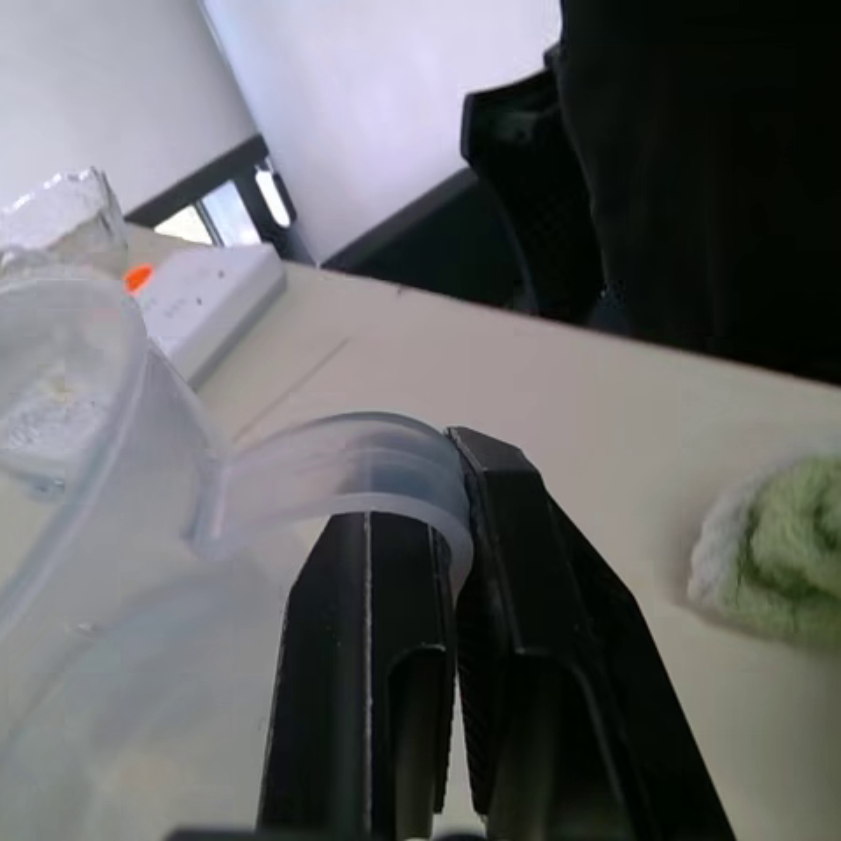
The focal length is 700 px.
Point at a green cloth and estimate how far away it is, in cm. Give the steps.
Location: (819, 545)
Edges: (796, 461), (796, 643)
Span in pixels = 643 − 461 = 182 px
True span ≈ 4.2 cm
Depth = focal length × true span ÷ span in pixels = 700 × 4.2 ÷ 182 = 16.2 cm
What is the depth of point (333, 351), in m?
0.34
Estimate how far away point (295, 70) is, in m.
0.89
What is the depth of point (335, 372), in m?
0.32
